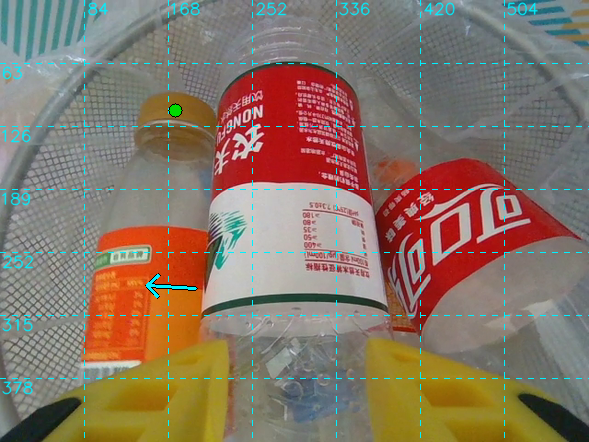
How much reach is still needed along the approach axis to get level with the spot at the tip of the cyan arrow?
3.8 cm
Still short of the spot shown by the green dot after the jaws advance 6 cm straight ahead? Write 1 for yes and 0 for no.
1
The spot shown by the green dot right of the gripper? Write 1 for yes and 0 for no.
0
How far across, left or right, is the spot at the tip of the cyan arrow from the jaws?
Left: 5.3 cm
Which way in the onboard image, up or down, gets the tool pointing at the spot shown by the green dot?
Up
